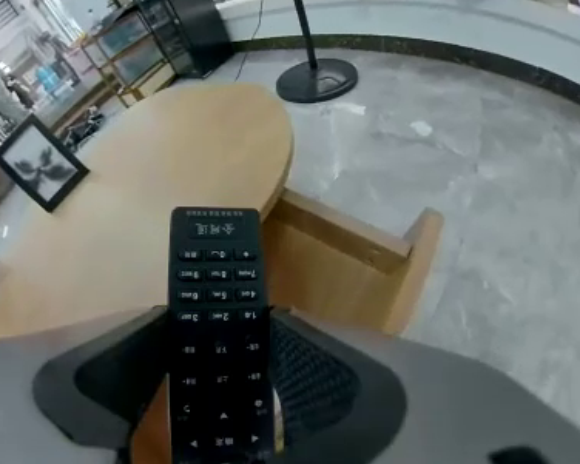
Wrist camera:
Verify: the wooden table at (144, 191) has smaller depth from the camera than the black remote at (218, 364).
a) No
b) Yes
a)
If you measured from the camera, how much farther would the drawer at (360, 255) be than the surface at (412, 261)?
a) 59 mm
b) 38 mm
a)
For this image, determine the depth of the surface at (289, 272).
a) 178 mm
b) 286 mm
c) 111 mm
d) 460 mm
b)
